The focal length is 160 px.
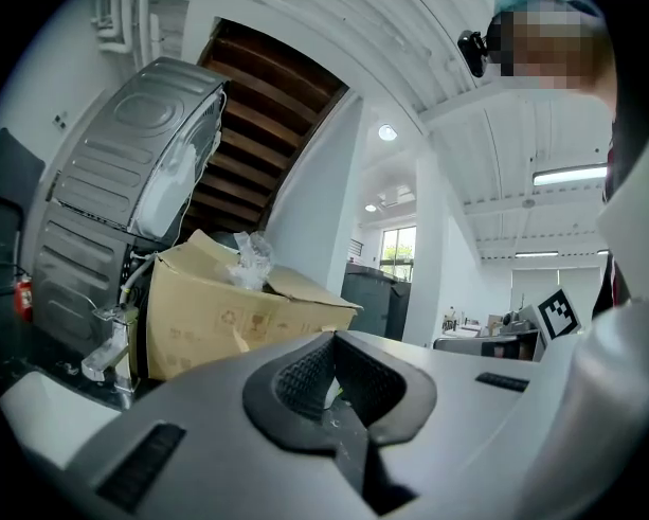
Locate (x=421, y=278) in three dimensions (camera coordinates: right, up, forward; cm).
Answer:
(78.5, -14.9, 116.6)

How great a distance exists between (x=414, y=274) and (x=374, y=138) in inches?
108.86

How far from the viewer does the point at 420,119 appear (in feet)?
3.478

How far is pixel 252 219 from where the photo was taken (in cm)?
194.6

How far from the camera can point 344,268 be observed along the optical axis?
2.589 feet

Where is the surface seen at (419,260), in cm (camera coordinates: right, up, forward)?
(79.6, -0.3, 121.7)

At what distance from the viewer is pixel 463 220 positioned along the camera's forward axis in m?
2.295

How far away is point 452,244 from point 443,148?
396.7 centimetres

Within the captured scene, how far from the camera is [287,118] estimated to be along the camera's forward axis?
3.809 ft

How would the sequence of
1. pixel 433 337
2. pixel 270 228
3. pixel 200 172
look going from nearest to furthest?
pixel 200 172 → pixel 433 337 → pixel 270 228

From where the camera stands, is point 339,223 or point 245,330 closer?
point 245,330

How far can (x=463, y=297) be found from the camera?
4.229 meters

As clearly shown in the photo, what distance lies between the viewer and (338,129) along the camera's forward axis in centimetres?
113.7

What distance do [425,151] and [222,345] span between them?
2103 millimetres

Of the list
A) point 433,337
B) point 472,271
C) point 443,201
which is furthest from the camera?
point 472,271

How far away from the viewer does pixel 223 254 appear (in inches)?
27.68

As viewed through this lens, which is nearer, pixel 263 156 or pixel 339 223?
pixel 339 223

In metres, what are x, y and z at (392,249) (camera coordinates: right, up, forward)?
(1.802, 0.279, 4.044)

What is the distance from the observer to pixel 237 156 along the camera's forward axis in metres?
1.385

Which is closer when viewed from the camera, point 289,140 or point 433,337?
point 433,337

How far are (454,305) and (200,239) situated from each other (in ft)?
20.875

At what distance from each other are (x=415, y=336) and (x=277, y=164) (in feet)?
6.648

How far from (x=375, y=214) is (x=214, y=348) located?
14.301ft
